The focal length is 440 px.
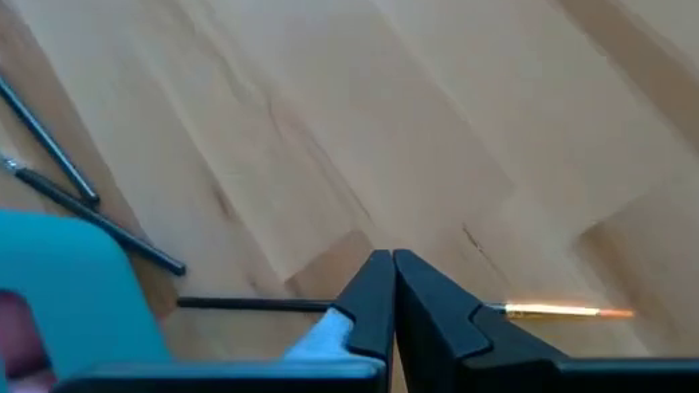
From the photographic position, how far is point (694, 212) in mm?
122

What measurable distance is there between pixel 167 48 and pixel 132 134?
4.1 cm

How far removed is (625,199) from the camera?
5.04 inches

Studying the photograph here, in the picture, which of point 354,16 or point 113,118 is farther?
point 113,118

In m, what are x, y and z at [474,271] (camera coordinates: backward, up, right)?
(-0.143, -0.025, 0.041)

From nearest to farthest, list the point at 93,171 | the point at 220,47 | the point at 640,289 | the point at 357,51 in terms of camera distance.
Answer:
the point at 640,289 → the point at 357,51 → the point at 220,47 → the point at 93,171

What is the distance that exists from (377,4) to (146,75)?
4.21 inches

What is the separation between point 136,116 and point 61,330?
0.095 m

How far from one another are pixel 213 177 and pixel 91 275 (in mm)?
57

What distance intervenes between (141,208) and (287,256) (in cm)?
7.4

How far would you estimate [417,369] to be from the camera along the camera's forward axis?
0.081m

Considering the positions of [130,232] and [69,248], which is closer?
[69,248]

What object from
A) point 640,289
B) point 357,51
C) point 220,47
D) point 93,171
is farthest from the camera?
point 93,171

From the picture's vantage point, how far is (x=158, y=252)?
18.6 centimetres

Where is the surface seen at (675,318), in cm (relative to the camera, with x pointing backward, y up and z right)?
(-12.3, -3.5, 9.4)

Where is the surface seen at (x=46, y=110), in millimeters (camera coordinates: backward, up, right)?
(-213, 42, -148)

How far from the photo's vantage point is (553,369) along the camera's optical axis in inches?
1.44

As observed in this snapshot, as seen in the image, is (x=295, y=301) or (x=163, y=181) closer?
(x=295, y=301)

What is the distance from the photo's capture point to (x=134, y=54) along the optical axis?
0.637ft

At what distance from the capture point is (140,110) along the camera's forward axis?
19.3cm

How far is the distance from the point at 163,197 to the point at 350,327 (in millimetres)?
147

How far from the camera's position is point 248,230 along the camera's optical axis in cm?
17.3

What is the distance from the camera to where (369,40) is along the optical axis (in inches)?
6.15
